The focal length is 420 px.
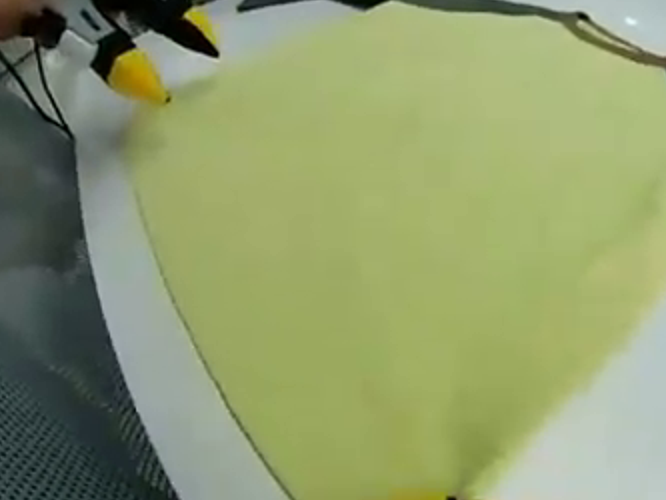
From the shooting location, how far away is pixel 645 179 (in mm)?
177

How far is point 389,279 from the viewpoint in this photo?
164 millimetres

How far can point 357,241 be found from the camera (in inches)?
7.12

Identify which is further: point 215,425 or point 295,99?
point 295,99

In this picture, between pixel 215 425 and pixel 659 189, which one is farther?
pixel 659 189

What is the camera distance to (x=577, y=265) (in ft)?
0.50

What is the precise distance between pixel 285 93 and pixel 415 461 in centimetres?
25.1

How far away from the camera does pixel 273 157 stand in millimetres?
235

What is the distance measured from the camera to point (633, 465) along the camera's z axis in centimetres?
9.7

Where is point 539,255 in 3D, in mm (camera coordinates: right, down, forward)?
(83, 1, 159)

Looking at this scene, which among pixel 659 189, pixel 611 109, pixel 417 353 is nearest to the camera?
pixel 417 353

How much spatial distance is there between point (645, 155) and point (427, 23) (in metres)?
0.24

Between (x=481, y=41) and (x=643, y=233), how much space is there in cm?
23.0

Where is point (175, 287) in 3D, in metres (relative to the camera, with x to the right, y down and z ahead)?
(-0.074, 0.015, 0.187)

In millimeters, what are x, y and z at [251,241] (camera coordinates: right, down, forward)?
(-38, -5, 194)

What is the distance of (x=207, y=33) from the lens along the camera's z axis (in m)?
0.30

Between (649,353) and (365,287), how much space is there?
0.11m

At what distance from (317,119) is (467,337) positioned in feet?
0.55

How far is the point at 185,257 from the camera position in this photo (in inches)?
7.82

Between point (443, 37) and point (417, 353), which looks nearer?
point (417, 353)

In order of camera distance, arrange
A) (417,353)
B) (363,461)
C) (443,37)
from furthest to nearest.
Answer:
(443,37) → (417,353) → (363,461)

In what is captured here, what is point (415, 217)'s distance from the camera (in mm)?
184

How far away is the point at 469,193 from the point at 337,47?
8.25 inches
